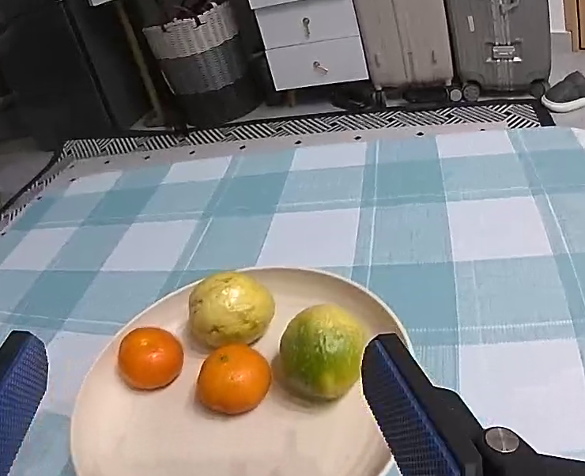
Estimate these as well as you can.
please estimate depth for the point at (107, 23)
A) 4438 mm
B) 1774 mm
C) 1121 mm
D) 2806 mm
B)
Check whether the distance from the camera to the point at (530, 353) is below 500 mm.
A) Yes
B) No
A)
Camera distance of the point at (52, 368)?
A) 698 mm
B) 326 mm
B)
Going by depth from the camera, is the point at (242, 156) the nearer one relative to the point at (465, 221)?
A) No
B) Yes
A)
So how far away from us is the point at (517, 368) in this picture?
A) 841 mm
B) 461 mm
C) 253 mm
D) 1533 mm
C)
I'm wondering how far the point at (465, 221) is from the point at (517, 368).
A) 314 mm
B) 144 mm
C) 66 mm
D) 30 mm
B)
